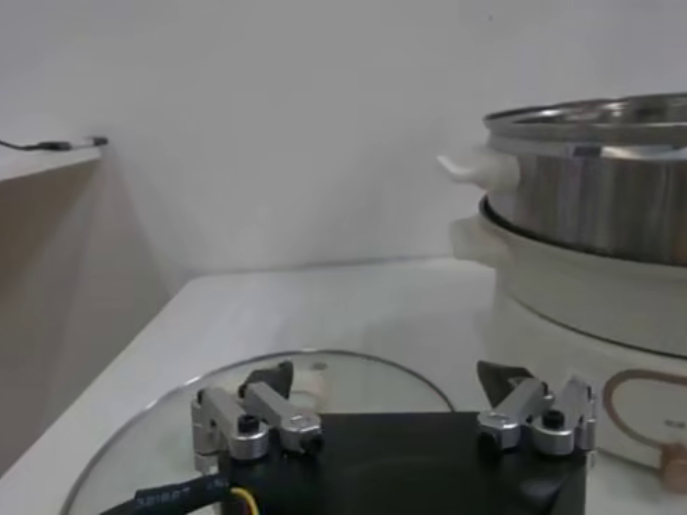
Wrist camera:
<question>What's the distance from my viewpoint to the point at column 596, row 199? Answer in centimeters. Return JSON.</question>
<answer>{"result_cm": 25.4}</answer>
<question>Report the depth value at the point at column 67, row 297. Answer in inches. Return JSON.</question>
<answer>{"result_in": 29.6}</answer>
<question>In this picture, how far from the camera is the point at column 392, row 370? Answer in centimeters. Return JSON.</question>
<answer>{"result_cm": 42.1}</answer>
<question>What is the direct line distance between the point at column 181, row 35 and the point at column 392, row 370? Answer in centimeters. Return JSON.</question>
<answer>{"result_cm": 51.4}</answer>
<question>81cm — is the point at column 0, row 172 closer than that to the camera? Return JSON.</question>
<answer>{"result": true}</answer>
